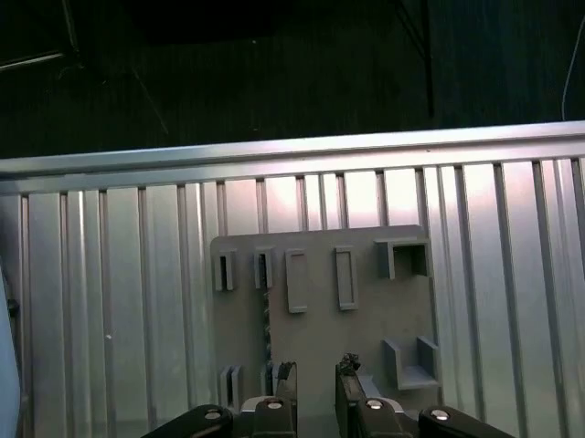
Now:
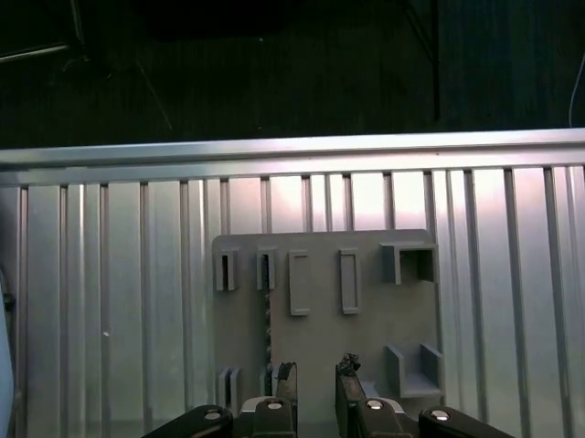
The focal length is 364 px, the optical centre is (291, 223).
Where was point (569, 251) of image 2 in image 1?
[559, 242]
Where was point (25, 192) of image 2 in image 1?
[25, 200]
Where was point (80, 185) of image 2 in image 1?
[79, 192]
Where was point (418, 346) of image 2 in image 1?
[414, 339]
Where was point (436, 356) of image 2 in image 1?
[432, 348]
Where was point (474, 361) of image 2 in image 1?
[470, 353]
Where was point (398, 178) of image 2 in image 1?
[390, 176]
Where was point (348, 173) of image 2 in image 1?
[341, 172]
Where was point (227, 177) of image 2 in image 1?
[223, 180]
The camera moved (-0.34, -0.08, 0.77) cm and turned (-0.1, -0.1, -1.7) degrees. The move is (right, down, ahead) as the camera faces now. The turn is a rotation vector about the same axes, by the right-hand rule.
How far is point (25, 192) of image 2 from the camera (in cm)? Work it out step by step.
In image 1: (25, 200)
Lens distortion: small
With the camera's turn undone = (25, 200) rotated by (0.1, 0.1, 1.7) degrees = (27, 192)
Parallax in x = 27 - 25 = 2 px, too small to triangulate
Depth ≈ 35.5 cm
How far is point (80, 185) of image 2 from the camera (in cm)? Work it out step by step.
In image 1: (79, 192)
Lens distortion: small
With the camera's turn undone = (79, 192) rotated by (0.1, 0.1, 1.7) degrees = (81, 185)
Parallax in x = 81 - 80 = 1 px, too small to triangulate
Depth ≈ 35.2 cm
